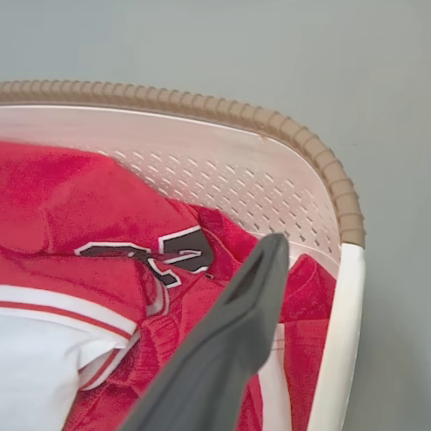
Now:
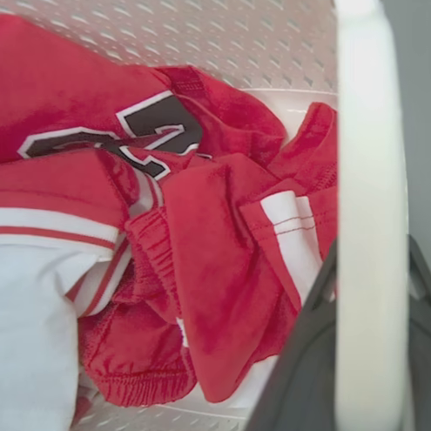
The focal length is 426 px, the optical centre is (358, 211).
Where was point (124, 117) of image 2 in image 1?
[162, 241]
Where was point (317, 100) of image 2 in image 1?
[305, 252]
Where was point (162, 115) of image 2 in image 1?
[190, 243]
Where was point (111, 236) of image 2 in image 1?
[131, 329]
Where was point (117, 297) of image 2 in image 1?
[111, 378]
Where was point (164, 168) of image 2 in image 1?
[176, 280]
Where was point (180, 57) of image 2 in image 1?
[215, 205]
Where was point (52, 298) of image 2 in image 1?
[70, 371]
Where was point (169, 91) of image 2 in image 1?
[198, 226]
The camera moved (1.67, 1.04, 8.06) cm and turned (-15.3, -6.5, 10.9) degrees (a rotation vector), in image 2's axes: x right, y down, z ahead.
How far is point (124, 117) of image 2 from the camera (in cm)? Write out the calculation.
Match in image 1: (162, 241)
Lens distortion: small
Corrected for the turn = (162, 241) rotated by (15.3, 6.5, -10.9) degrees = (215, 159)
Parallax in x = 215 - 124 = 91 px
Pixels from centre = 215 - 358 = -143 px
Depth = (focal length * move right - pixels from centre * move ahead) / parallax = (426 * 1.67 - (-143) * 8.06) / 91 = (711.42 - (-1152.58)) / 91 = 1864 / 91 = 20.5 cm
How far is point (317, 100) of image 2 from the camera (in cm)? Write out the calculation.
Match in image 1: (305, 252)
Lens distortion: small
Corrected for the turn = (305, 252) rotated by (15.3, 6.5, -10.9) degrees = (351, 143)
Parallax in y = 143 - 100 = 43 px
Pixels from centre = 143 - 211 = -68 px
Depth = (focal length * move down - pixels from centre * move ahead) / parallax = (426 * 1.04 - (-68) * 8.06) / 43 = (443.04 - (-548.08)) / 43 = 991.12 / 43 = 23.0 cm
